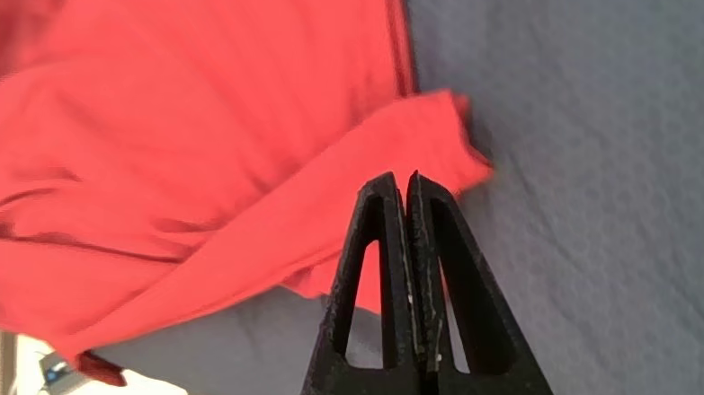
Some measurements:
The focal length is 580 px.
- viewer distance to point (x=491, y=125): 26 centimeters
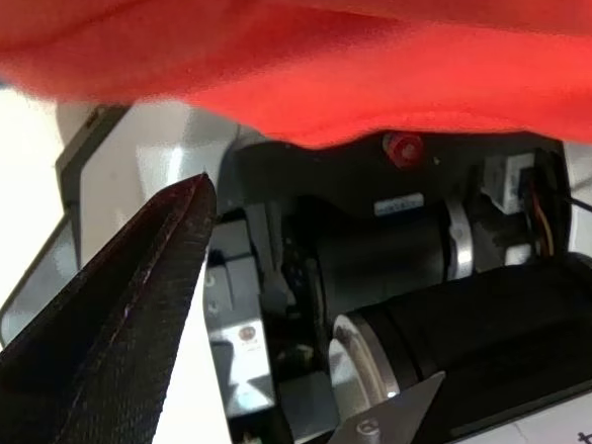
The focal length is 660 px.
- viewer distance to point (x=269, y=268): 58 centimeters
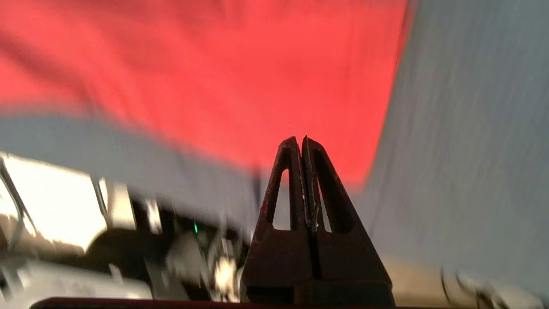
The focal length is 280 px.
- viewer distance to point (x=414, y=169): 19 centimeters
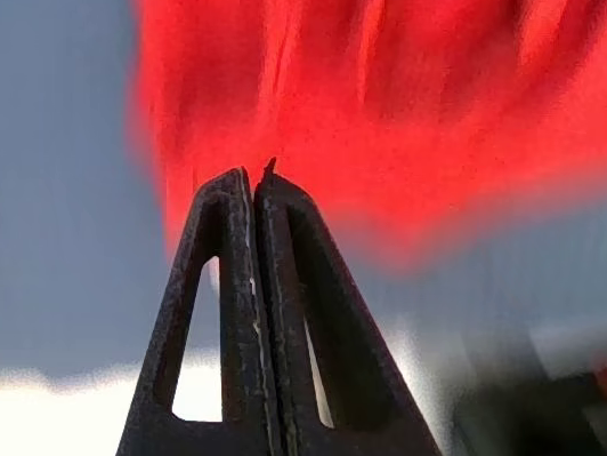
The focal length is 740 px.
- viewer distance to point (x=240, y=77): 25 centimeters
